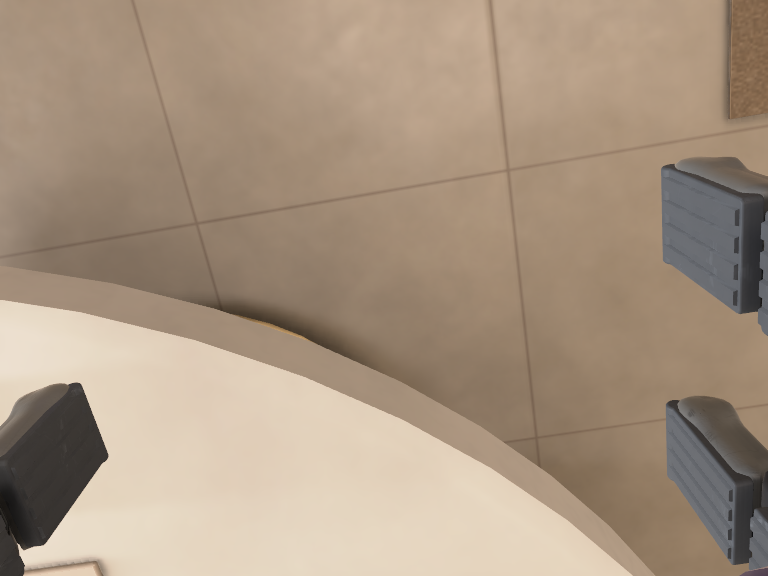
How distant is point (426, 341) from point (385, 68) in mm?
542

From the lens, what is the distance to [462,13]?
111.6 cm

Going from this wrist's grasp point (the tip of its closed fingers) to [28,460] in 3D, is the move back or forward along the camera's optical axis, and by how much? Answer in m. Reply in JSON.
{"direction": "back", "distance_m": 0.022}

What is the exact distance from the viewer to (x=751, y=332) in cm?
133.2

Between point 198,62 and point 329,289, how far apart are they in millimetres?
482

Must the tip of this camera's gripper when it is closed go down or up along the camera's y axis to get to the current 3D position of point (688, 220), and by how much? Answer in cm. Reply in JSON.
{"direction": "up", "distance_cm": 3.2}

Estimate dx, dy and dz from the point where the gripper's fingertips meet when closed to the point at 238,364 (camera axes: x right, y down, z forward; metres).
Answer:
(-0.104, 0.036, 0.329)

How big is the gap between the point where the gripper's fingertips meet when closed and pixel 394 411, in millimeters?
361

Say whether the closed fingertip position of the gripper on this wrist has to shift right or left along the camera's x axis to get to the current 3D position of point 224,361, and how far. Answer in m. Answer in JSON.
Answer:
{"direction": "left", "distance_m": 0.113}

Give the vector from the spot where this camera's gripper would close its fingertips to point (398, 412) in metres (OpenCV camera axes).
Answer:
(0.014, 0.076, 0.354)

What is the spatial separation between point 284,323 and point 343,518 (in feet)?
2.741

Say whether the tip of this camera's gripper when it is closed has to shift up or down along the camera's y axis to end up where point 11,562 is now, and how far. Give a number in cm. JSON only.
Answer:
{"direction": "down", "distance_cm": 2.9}

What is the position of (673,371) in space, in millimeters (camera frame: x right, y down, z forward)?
(609, 176, 1366)

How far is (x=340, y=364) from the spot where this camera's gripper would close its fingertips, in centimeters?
38.2

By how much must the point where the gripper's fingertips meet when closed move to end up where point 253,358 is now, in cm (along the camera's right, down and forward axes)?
(-9.3, 3.2, 33.1)

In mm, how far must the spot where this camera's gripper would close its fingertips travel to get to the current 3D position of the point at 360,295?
1161

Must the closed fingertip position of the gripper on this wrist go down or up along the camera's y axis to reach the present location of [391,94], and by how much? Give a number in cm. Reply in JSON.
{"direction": "up", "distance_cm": 36.7}

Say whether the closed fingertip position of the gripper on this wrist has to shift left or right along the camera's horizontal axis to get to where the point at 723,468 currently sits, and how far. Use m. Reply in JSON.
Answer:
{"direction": "right", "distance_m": 0.067}

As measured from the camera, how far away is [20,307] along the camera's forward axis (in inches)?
18.10

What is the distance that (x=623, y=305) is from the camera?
1312 millimetres
